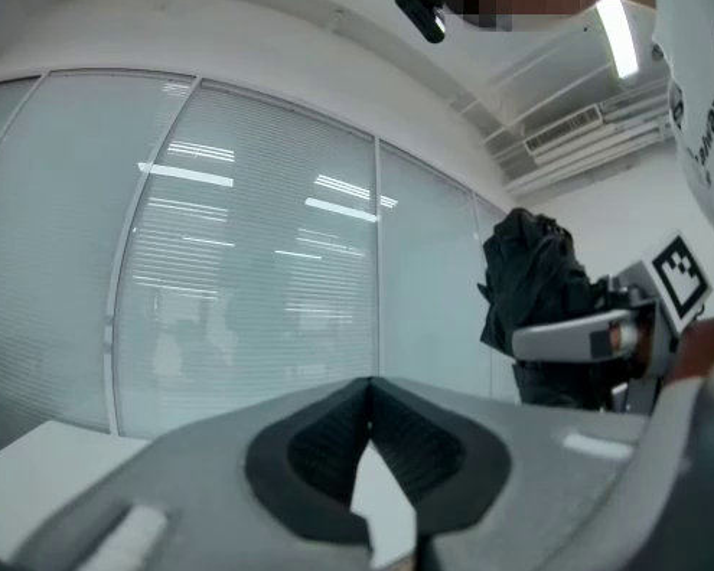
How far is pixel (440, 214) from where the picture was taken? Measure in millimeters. 1806 millimeters.
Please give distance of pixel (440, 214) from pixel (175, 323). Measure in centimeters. Roughly 201.9 centimeters in a straight line.
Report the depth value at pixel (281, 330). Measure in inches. Around 41.1 inches.
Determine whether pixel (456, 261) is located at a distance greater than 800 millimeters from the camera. Yes
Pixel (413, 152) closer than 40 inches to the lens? No
